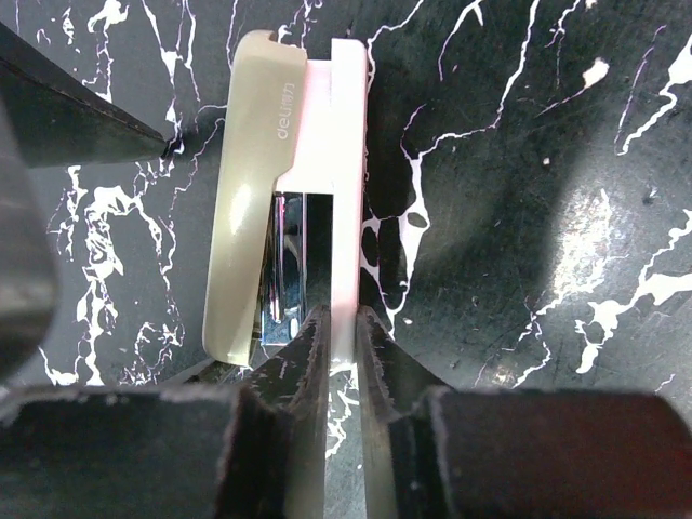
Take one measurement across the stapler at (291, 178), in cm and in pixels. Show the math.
Physical span ≈ 9.2 cm
Edges: (277, 344), (303, 50)
Span in pixels = sqrt((303 - 277)^2 + (344 - 50)^2) = 295 px
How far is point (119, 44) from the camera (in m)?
0.173
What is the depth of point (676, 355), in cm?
12.7
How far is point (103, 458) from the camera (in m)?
0.030
